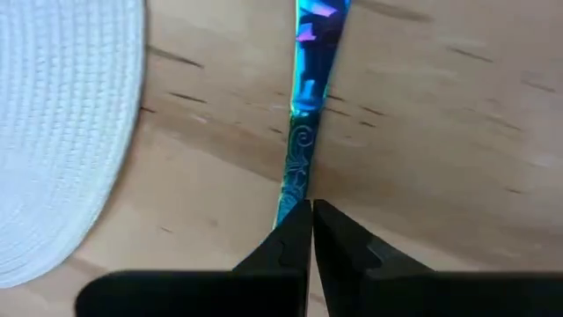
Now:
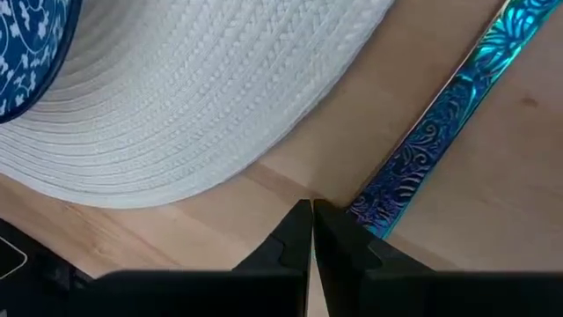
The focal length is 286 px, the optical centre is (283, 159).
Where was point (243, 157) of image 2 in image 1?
[58, 252]
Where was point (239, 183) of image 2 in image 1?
[65, 267]
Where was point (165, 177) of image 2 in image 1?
[6, 266]
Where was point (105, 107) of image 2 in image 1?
out of view
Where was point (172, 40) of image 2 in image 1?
out of view
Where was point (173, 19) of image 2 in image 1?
out of view
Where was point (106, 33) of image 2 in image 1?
out of view
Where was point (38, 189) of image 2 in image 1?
out of view
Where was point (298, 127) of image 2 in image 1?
[91, 232]
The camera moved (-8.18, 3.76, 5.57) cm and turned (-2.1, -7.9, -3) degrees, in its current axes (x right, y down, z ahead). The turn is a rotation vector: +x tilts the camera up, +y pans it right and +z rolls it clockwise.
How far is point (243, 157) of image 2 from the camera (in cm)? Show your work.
In image 1: (58, 252)
Lens distortion: small
Corrected for the turn = (58, 252) rotated by (2.1, 7.9, 3) degrees = (114, 223)
Shift in x = 114 - 243 = -129 px
Pixels from centre = 114 - 283 = -169 px
Depth = (focal length * move right - pixels from centre * move ahead) / shift = (286 * (-8.18) - (-169) * 5.57) / (-129) = (-2339.48 - (-941.33)) / (-129) = -1398.15 / (-129) = 10.8 cm
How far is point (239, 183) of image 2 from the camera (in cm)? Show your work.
In image 1: (65, 267)
Lens distortion: small
Corrected for the turn = (65, 267) rotated by (2.1, 7.9, 3) degrees = (119, 237)
Shift in x = 119 - 239 = -120 px
Pixels from centre = 119 - 283 = -164 px
Depth = (focal length * move right - pixels from centre * move ahead) / shift = (286 * (-8.18) - (-164) * 5.57) / (-120) = (-2339.48 - (-913.48)) / (-120) = -1426 / (-120) = 11.9 cm
